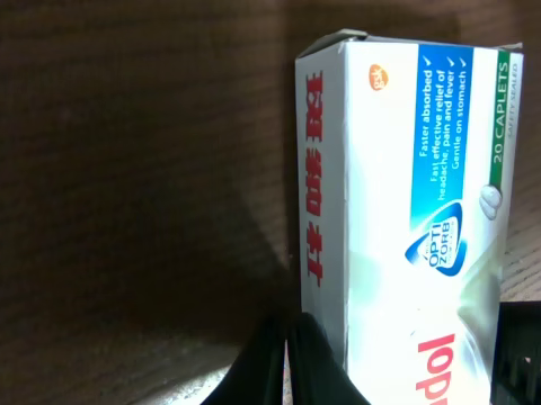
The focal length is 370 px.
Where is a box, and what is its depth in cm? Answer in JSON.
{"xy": [407, 102], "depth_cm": 7.3}
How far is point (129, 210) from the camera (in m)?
0.077
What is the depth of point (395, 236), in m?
0.078
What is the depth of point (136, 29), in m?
0.072
